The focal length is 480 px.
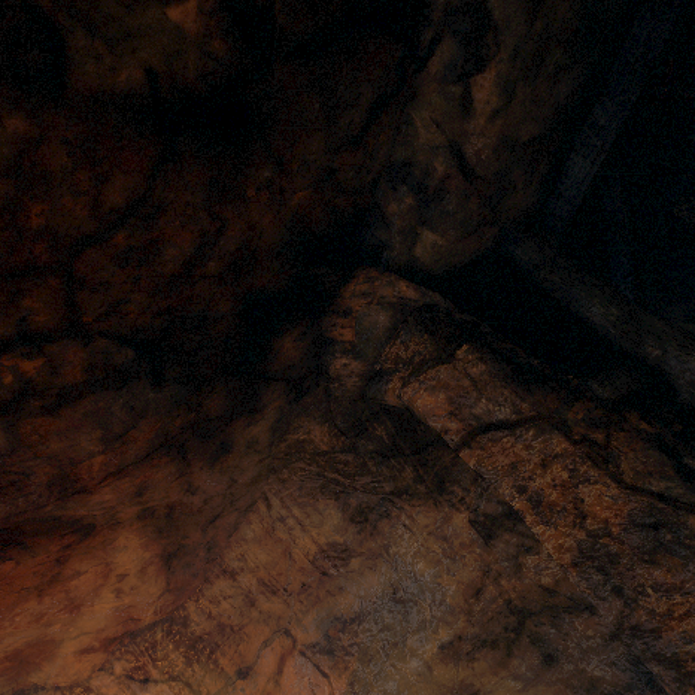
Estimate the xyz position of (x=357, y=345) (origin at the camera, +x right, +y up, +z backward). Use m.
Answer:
(0.09, 0.02, -4.79)

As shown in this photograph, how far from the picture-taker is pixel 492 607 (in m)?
5.08

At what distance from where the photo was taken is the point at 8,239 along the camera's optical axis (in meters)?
2.52

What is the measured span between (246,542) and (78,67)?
5.85 meters

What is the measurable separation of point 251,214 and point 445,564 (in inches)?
169

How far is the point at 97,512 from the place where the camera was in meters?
4.42

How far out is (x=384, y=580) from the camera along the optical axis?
248 inches

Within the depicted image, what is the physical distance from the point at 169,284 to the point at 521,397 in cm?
272

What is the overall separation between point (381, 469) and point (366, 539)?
1453 mm

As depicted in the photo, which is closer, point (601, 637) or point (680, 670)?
point (680, 670)

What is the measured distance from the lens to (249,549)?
21.3ft

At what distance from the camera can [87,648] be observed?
20.6 ft

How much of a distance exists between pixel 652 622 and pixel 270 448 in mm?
3843

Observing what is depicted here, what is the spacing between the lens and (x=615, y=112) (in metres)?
3.42

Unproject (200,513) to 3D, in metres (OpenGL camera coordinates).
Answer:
(-1.79, -2.03, -5.73)

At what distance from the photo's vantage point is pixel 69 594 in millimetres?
5275

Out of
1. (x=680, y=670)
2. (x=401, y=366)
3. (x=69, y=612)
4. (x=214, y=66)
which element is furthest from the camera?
(x=69, y=612)

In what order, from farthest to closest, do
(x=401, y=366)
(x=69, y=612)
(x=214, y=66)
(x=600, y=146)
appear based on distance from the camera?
1. (x=69, y=612)
2. (x=401, y=366)
3. (x=600, y=146)
4. (x=214, y=66)

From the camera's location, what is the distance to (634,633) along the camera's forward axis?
2974 mm

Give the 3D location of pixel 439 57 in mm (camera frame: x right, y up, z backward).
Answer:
(617, 1962, -3271)

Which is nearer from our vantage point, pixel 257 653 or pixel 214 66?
pixel 214 66

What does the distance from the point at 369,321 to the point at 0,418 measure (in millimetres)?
3021
